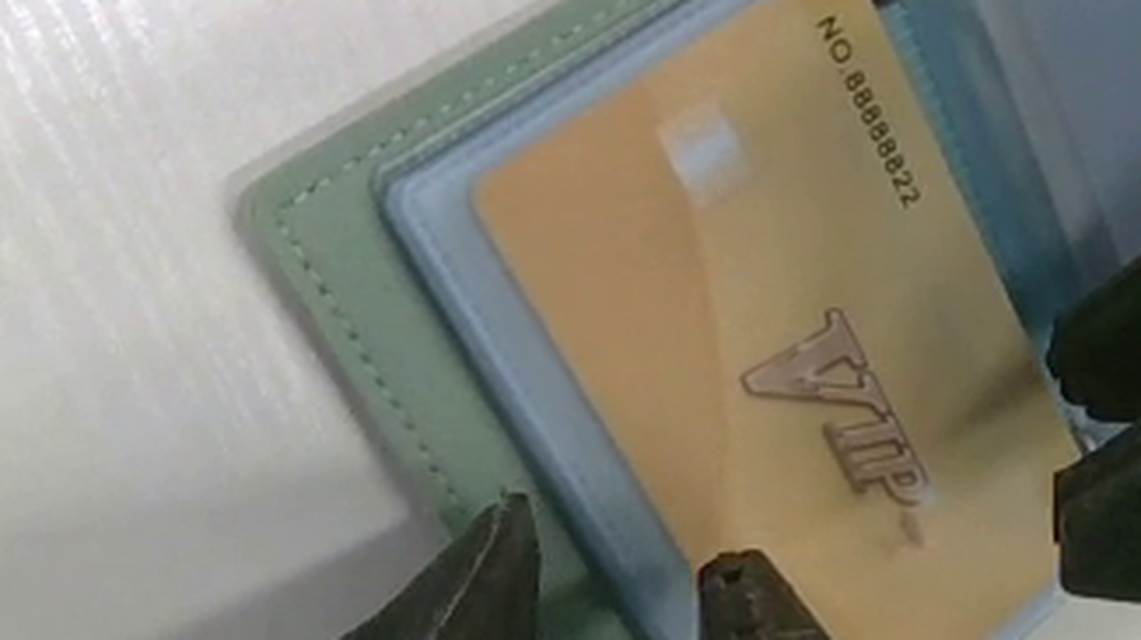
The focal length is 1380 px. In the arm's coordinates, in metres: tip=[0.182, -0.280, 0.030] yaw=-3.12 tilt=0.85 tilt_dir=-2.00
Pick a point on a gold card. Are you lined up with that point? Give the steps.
Gold card: pixel (743, 253)
Going straight down, the gripper lands at: (581, 568)
Error right in the image ~ 0.019 m
Error up in the image ~ 0.036 m
Image right, in the arm's axes = (cos(yaw), sin(yaw)) = (cos(-3.12), sin(-3.12)) = (-1.000, -0.022)
Image up, in the arm's axes = (-sin(yaw), cos(yaw)) = (0.022, -1.000)
Move = error right * image right + error up * image up = 0.019 * (-1.000, -0.022) + 0.036 * (0.022, -1.000) = (-0.018, -0.036) m
New position = tip + move = (0.182, -0.280) + (-0.018, -0.036) = (0.164, -0.316) m
Distance to move = sqrt((-0.018)**2 + (-0.036)**2) = 0.040 m
Lined up (within 0.02 m)? 0.040 >= 0.02, so no
